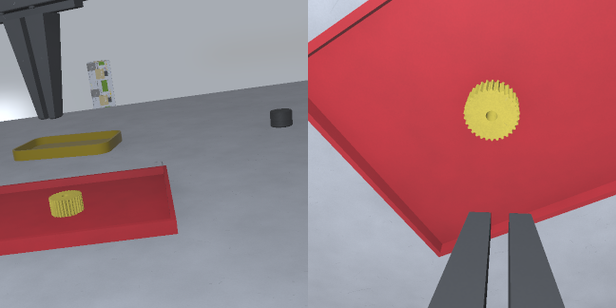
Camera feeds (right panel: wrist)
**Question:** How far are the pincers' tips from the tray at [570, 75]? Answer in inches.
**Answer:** The tray at [570, 75] lies roughly 3.7 in from the fingertips.

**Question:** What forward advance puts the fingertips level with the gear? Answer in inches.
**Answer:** The approach-axis offset between the TCP and the gear is 2.7 in.

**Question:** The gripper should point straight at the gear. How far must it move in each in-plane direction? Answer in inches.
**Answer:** The sideways and vertical offset from the gripper's axis to the gear is 0.1 in to the left and 0.6 in up.

